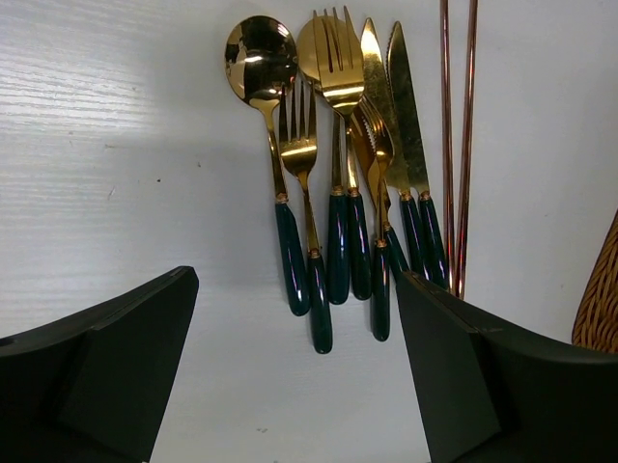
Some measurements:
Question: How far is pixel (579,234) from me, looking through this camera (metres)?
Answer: 0.35

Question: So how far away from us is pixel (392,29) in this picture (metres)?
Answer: 0.23

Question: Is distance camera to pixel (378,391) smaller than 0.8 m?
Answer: yes

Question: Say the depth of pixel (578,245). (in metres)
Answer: 0.35

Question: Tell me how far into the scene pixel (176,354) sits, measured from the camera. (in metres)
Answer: 0.13

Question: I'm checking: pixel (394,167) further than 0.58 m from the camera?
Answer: no

